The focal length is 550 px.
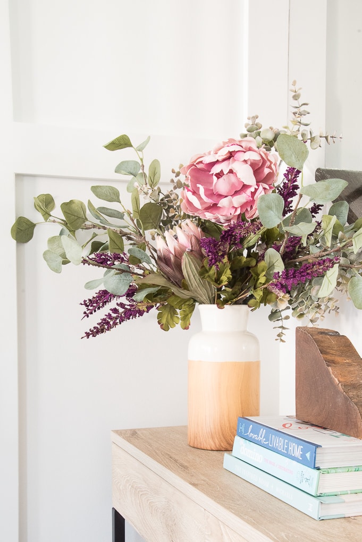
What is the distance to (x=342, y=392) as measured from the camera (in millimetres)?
682

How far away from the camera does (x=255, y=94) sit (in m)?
1.21

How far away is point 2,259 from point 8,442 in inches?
13.4

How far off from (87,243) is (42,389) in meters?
0.33

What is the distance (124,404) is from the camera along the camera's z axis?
1.12 metres

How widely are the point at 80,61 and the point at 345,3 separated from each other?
20.4 inches

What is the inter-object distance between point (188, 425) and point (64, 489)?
12.9 inches

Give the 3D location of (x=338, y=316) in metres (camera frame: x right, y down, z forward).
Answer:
(0.29, 0.09, 1.02)

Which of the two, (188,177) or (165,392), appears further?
(165,392)

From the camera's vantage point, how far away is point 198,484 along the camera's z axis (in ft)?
2.30

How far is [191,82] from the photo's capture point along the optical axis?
119 centimetres

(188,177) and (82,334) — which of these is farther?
(82,334)

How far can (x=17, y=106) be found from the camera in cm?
106

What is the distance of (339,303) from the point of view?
3.34 feet

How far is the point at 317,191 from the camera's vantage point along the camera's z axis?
2.36ft

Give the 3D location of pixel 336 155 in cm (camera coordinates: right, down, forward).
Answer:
(29, -21, 102)

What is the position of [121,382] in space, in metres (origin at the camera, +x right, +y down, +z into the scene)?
(-0.12, 0.23, 1.12)

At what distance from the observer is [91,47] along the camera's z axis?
112cm

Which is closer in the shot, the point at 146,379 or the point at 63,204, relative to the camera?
the point at 63,204

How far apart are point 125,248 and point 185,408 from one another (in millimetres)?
365

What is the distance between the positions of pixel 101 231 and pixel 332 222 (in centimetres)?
50
